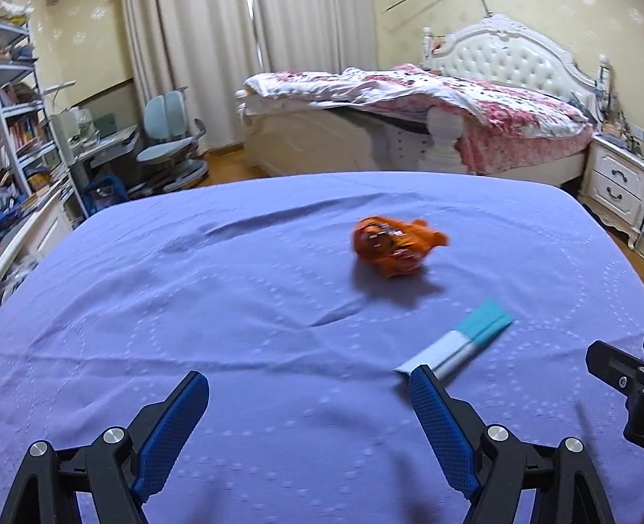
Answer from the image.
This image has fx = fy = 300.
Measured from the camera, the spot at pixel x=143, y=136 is 84 inches away.
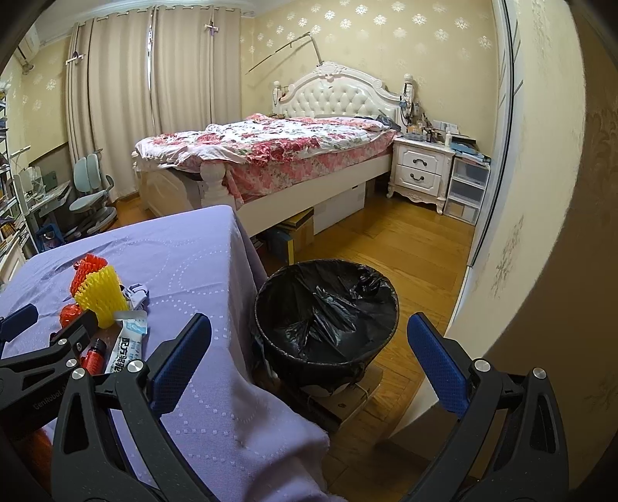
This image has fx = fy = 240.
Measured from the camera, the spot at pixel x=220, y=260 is 13 inches away.
